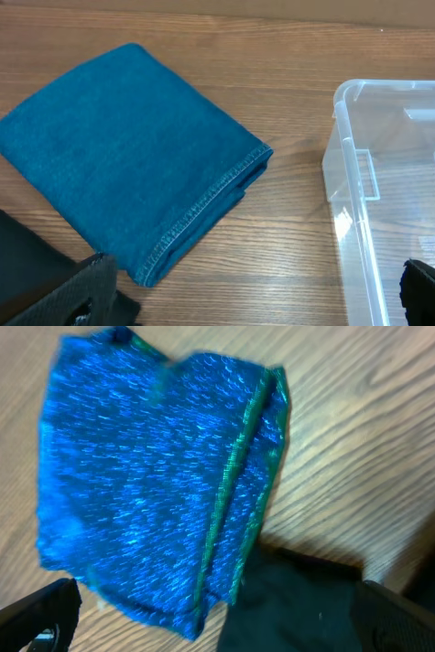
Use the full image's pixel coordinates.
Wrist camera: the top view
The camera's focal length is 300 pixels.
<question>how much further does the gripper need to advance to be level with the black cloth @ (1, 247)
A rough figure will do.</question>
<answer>18 cm or so.</answer>
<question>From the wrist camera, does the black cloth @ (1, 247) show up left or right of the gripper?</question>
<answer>left</answer>
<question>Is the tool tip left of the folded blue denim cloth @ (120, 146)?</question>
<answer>No.</answer>
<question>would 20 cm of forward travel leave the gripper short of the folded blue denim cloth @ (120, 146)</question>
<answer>Yes.</answer>
